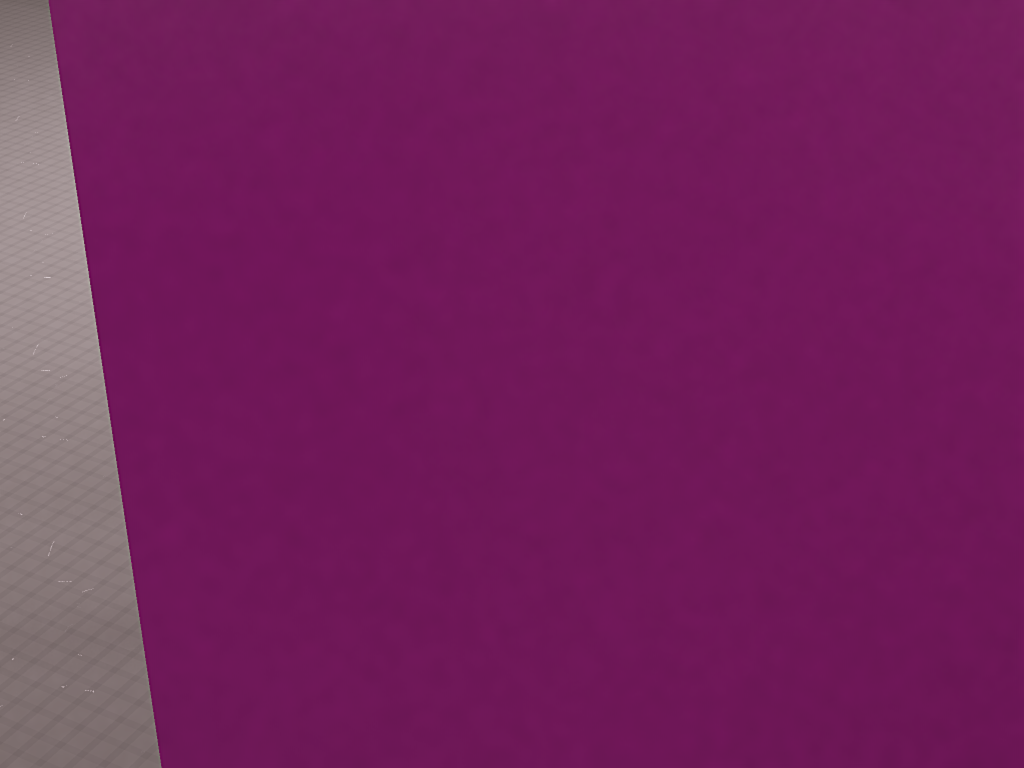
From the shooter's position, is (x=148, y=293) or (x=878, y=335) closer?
(x=878, y=335)

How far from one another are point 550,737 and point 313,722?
0.185 ft

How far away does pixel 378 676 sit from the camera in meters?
0.33

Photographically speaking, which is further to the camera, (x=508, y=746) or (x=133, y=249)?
(x=508, y=746)

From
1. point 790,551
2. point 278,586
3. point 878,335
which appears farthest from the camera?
point 278,586

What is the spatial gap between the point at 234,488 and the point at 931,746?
0.487 feet

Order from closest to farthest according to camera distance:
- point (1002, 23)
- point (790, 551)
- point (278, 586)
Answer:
point (1002, 23) → point (790, 551) → point (278, 586)

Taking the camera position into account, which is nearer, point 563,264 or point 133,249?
point 563,264

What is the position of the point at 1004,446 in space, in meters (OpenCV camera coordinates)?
(0.084, 0.011, 0.258)

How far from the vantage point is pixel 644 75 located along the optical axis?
24.6 centimetres

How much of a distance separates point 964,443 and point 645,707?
90mm

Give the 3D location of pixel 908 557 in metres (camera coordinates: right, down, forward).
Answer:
(0.071, 0.031, 0.274)

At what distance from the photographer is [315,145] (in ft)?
0.89

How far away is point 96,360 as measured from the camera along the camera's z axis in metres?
1.14

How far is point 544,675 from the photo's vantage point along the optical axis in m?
0.31

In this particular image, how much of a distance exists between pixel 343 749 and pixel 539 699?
53 millimetres

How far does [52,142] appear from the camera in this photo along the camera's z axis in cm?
153.9

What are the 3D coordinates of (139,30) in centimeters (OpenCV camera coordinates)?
(-6.6, -6.3, 27.1)

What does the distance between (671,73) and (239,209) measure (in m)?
0.09

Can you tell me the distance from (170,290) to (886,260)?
13.7 cm

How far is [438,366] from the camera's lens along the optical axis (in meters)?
0.28

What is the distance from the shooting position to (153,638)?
344mm

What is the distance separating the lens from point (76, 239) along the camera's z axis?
4.365 ft
